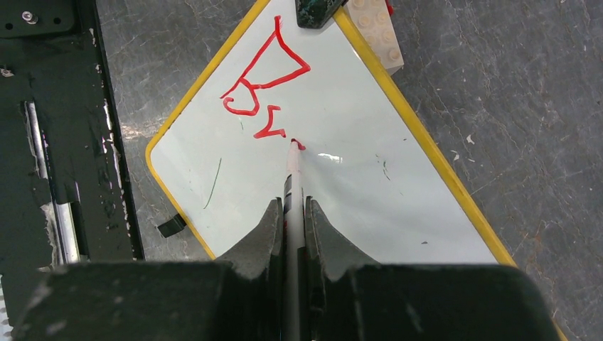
Between the spot at 491,298 and the glossy whiteboard at 355,199, which is at greater depth?
=> glossy whiteboard at 355,199
The spot at 262,40 closer than the spot at 306,231?
=> no
Is the slim marker at 292,167 or the spot at 28,20 the nearer one?
=> slim marker at 292,167
